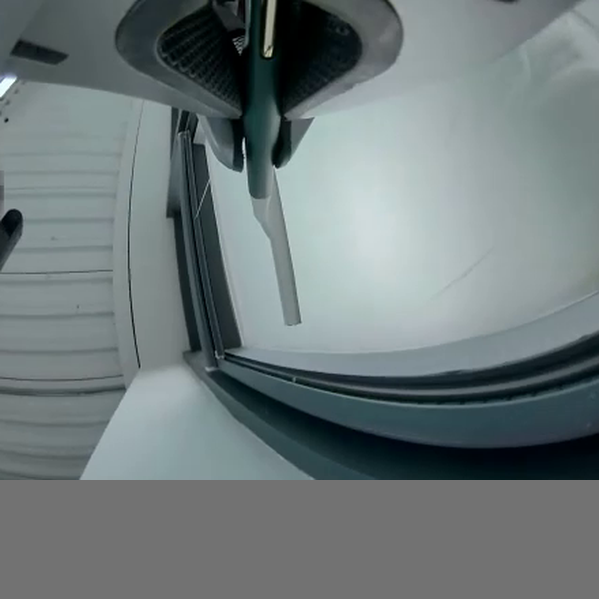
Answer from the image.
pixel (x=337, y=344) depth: 276 millimeters
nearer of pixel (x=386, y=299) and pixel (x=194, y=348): pixel (x=386, y=299)
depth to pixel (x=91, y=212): 1069 millimeters
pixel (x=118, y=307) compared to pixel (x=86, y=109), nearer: pixel (x=118, y=307)
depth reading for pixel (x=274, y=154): 105 millimeters
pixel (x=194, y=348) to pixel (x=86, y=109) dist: 2546 millimeters
